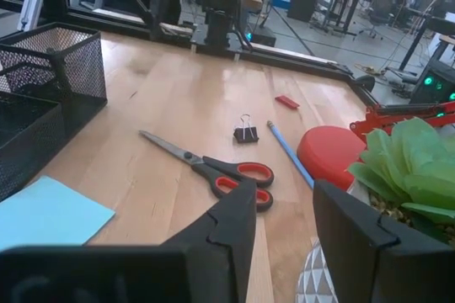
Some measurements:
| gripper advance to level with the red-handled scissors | 19 cm |
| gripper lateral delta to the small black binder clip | left 3 cm |
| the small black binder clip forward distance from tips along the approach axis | 28 cm |
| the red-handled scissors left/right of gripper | left |
